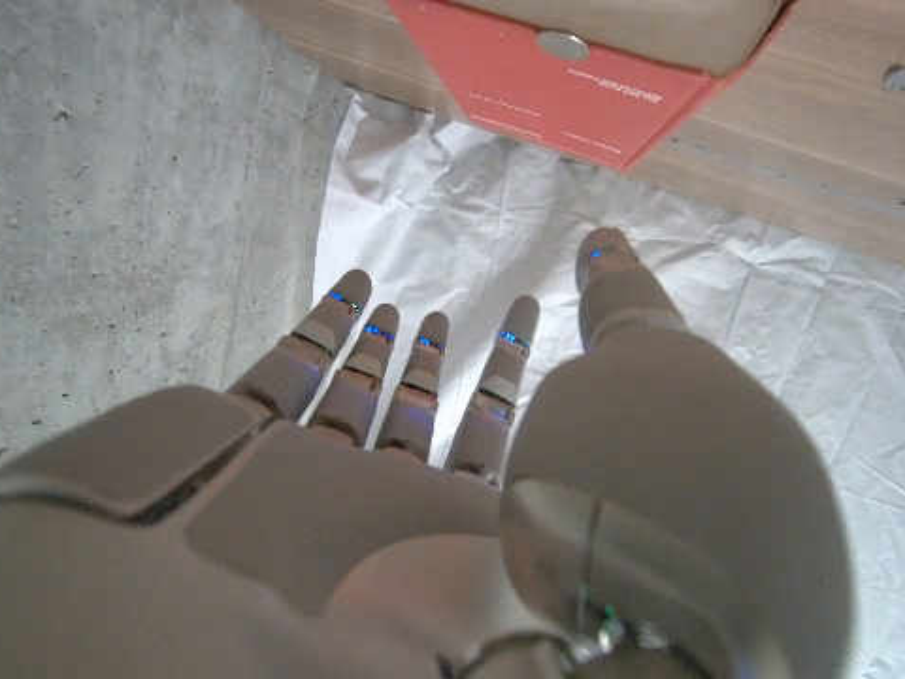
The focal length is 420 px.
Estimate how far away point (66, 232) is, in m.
0.34
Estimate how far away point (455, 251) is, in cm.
72.3
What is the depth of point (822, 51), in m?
0.20
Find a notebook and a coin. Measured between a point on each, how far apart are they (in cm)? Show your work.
Notebook: pixel (592, 76), depth ≈ 20.6 cm
Coin: pixel (562, 44), depth ≈ 17.9 cm
Difference in the image plane ≈ 2.2 cm
Depth difference = 20.6 - 17.9 = 2.7 cm
Straight-line distance = √(difference in the image plane² + depth difference²) = √(2.2² + 2.7²) = 3.5 cm
